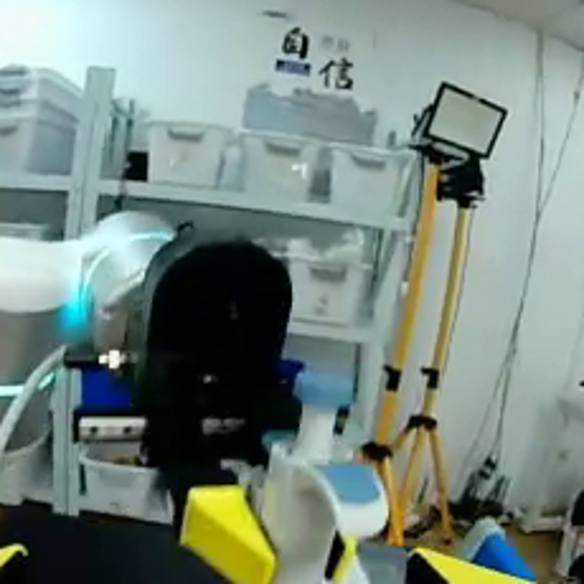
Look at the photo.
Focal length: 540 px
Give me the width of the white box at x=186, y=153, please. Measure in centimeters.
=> 25.6
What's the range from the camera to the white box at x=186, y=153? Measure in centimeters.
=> 174.7
